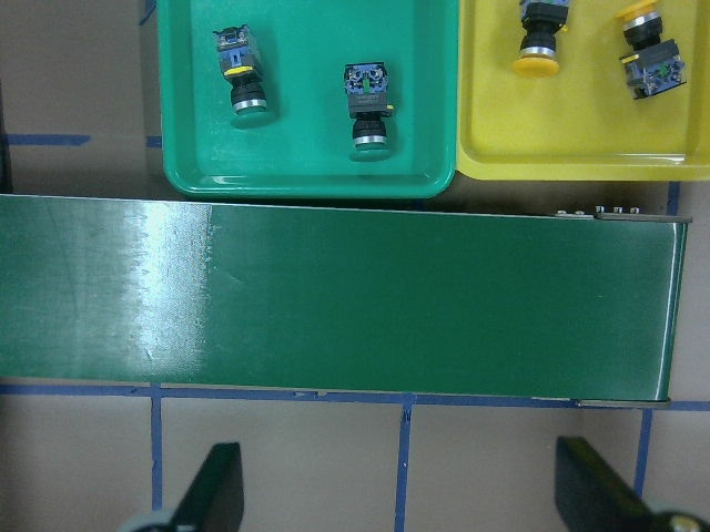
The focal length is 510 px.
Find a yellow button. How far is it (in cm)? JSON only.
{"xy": [528, 67], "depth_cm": 44.1}
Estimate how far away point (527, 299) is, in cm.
42.5
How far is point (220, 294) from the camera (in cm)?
42.4
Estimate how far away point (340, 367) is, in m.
0.433
